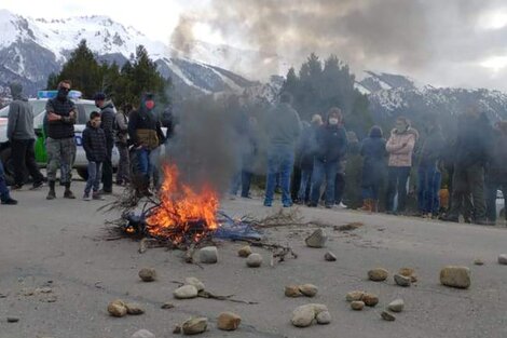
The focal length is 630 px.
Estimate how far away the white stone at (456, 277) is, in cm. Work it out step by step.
Endpoints: (439, 277), (470, 277)
Physical span ≈ 25.5 cm
Span in the image = 470 - 439 = 31 px
Depth = focal length × physical span / span in the image = 630 × 25.5 / 31 = 518.2 cm
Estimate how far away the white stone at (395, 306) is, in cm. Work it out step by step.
Endpoints: (387, 305), (404, 305)
Physical span ≈ 12.1 cm
Span in the image = 404 - 387 = 17 px
Depth = focal length × physical span / span in the image = 630 × 12.1 / 17 = 448.4 cm
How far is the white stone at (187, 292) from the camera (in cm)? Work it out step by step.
Endpoints: (173, 292), (198, 291)
Physical span ≈ 19.1 cm
Span in the image = √((198 - 173)² + (292 - 291)²) = 25 px
Depth = focal length × physical span / span in the image = 630 × 19.1 / 25 = 481.3 cm
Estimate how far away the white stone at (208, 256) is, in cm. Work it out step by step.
Endpoints: (197, 255), (218, 255)
Physical span ≈ 19.4 cm
Span in the image = 218 - 197 = 21 px
Depth = focal length × physical span / span in the image = 630 × 19.4 / 21 = 582.0 cm
